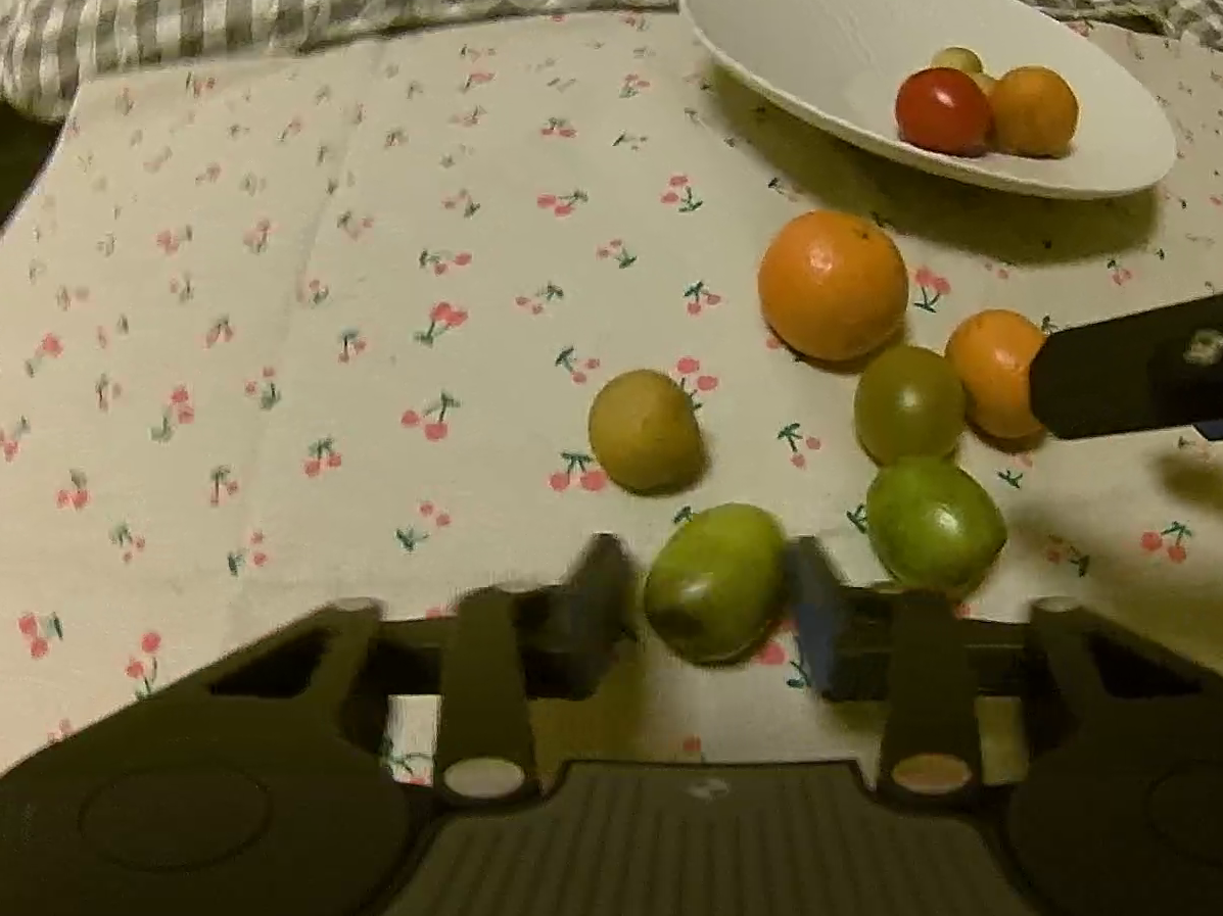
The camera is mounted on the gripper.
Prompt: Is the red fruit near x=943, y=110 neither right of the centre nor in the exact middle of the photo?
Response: no

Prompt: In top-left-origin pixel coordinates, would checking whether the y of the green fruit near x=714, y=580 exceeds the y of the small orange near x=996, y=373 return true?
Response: yes

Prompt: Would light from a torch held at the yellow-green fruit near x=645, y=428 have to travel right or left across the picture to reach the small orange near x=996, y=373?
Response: right

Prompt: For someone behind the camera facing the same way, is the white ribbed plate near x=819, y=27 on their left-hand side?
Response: no

